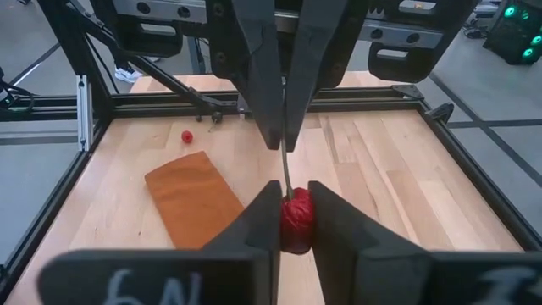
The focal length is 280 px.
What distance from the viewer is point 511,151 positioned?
1.748 metres

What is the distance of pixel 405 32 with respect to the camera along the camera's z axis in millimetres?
153

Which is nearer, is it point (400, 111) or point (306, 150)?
point (306, 150)

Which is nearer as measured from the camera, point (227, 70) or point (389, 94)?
point (227, 70)

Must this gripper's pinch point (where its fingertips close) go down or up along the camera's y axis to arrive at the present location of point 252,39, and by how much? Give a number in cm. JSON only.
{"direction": "up", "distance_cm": 6.3}

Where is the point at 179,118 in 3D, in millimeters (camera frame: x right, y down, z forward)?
(-207, -75, 624)

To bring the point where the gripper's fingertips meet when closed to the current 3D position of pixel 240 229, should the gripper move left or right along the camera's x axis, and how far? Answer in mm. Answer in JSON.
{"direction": "left", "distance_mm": 18}

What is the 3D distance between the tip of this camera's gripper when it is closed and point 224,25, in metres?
0.092

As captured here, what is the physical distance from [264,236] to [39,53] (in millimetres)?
3272

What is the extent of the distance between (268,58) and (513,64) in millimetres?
3504

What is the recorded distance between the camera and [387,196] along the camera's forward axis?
1.536 ft

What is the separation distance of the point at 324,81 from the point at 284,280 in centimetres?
29.6

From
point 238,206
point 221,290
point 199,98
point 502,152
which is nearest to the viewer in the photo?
point 221,290

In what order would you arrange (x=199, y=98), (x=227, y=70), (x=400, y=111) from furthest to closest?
(x=400, y=111) → (x=199, y=98) → (x=227, y=70)

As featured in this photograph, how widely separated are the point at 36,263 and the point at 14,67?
2.709 metres

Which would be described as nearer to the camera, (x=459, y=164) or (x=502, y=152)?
(x=459, y=164)

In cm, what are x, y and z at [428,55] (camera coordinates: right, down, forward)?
(9.4, -5.7, 16.4)

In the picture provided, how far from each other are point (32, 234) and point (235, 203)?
30.2cm

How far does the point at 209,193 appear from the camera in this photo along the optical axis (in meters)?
0.457

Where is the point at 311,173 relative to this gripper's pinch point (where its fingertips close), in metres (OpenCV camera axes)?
(0.062, 0.022, 0.397)

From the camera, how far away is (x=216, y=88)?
70.6cm

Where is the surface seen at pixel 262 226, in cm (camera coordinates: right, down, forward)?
(-0.2, 1.8, 6.7)

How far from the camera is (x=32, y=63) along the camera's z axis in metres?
2.309

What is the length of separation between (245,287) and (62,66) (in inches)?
118.00

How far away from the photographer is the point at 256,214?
7.4 centimetres

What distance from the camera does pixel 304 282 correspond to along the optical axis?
0.364m

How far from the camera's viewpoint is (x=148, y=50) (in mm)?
159
